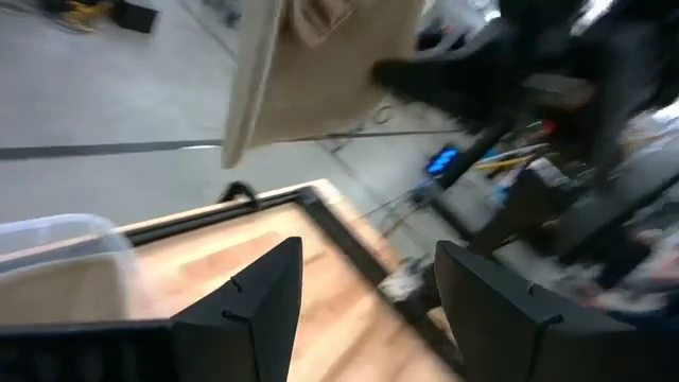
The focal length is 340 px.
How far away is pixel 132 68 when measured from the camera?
232.8 cm

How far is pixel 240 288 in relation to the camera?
7.1cm

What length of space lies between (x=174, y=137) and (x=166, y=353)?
226.5 cm

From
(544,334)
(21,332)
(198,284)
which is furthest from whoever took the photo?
(198,284)

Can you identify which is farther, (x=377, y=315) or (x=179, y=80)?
(x=179, y=80)

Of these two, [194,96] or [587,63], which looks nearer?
[587,63]

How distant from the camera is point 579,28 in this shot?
207mm

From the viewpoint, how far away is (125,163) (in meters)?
1.669

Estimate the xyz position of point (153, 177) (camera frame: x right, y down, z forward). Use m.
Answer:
(-0.952, -0.080, 1.715)

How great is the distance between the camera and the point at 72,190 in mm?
1395

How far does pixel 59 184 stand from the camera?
1380 mm

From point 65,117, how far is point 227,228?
5.034 feet

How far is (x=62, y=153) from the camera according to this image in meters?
1.491

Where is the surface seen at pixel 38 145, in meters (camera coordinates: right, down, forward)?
(-1.299, -0.204, 1.449)

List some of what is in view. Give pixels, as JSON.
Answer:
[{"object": "raised hat", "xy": [318, 74]}]

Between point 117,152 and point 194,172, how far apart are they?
15.15 inches

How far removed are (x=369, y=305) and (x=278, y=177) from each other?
1758mm

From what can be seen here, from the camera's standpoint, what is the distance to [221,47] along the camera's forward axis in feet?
11.995
